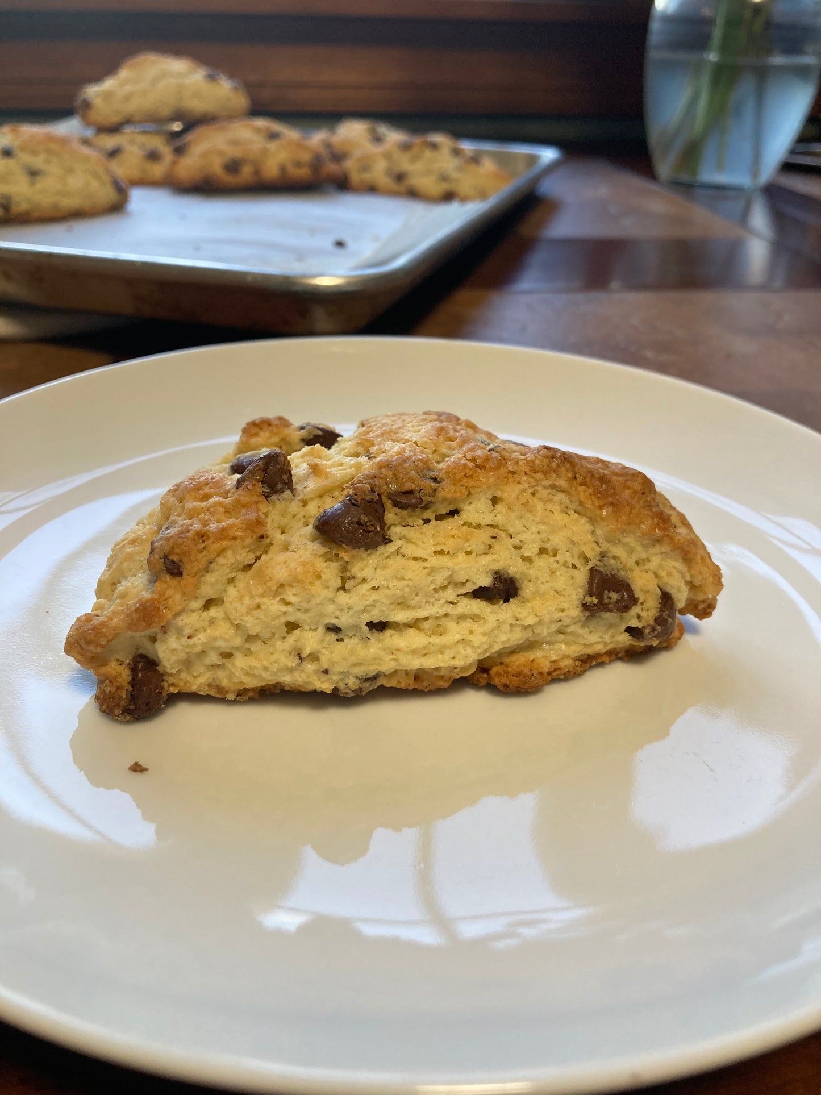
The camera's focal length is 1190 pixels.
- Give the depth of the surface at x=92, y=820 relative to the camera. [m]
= 0.168
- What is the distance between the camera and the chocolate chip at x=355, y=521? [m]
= 0.191
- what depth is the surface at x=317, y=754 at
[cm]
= 18.3
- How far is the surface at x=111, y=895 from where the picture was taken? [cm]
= 15.8
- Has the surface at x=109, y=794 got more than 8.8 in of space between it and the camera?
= No.
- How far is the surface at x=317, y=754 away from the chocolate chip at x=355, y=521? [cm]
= 3.7
